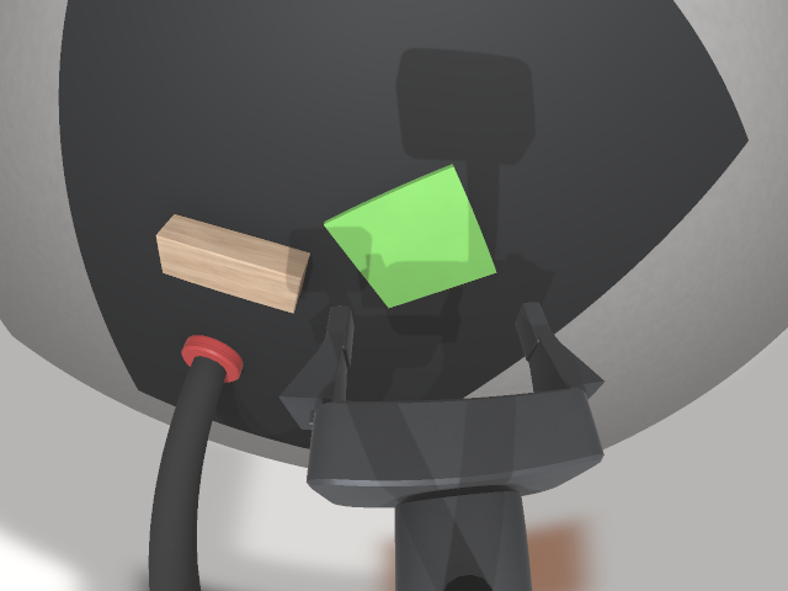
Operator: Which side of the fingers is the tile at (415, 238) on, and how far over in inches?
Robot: 0.2 inches to the left.
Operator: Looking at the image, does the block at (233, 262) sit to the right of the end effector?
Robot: Nope.
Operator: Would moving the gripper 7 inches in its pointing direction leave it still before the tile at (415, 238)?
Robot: Nope.
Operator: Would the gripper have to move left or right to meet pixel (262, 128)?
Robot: Left.
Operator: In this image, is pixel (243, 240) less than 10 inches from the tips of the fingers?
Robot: Yep.
